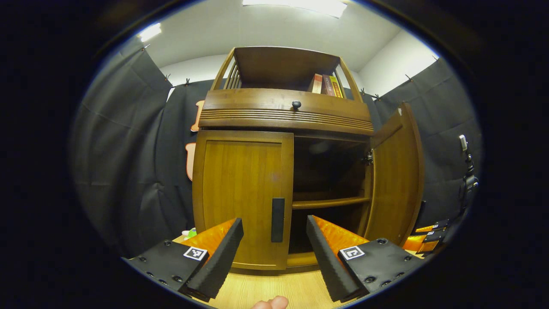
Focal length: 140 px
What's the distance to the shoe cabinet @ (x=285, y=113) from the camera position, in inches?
about 14.7 in
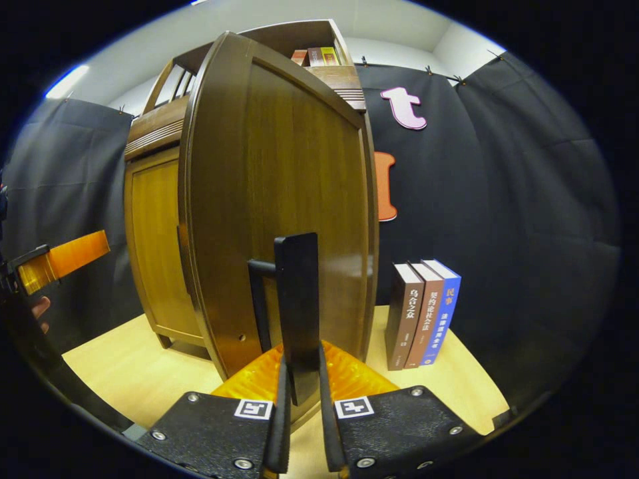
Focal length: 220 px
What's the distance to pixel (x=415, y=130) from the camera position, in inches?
about 24.4 in
